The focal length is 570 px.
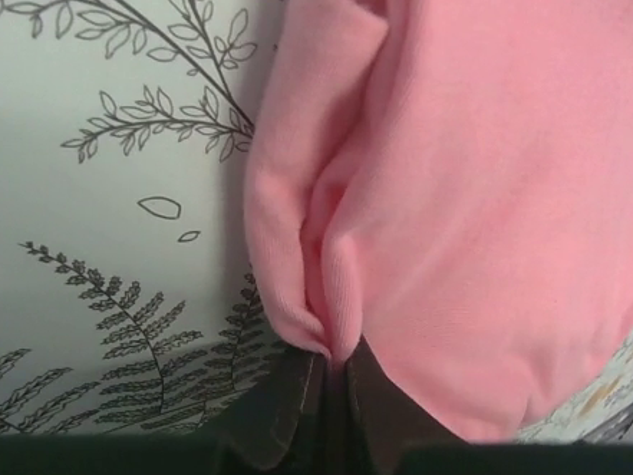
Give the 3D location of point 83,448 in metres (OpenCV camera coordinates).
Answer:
(-0.014, 0.013, 0.033)

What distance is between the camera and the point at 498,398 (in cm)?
20.9

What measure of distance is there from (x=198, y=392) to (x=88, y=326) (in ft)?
0.12

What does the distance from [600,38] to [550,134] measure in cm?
2.9

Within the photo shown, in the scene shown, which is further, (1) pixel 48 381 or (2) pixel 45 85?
(1) pixel 48 381

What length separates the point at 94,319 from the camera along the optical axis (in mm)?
103

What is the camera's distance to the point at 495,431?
21.9cm

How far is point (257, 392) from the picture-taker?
0.10 meters

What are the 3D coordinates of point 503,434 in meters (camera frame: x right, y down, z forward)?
(0.077, 0.081, 0.224)

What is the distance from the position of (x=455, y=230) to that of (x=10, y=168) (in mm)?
100

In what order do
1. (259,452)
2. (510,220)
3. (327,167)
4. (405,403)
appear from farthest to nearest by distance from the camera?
(510,220) → (327,167) → (405,403) → (259,452)

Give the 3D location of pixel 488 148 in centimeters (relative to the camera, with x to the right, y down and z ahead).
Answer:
(4.2, -2.1, 13.6)

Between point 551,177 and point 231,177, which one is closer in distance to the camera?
point 231,177

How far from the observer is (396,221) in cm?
12.4

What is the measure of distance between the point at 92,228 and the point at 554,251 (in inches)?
5.86

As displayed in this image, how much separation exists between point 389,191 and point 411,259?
0.03 metres

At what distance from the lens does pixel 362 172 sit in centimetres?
11.1

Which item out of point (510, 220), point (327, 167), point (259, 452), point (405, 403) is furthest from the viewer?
point (510, 220)

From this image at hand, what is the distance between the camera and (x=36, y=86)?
0.08 meters

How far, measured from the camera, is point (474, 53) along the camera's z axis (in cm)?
11.8

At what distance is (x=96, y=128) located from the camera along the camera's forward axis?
8.7cm

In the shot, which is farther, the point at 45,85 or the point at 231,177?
the point at 231,177

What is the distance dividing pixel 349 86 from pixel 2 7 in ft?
0.18
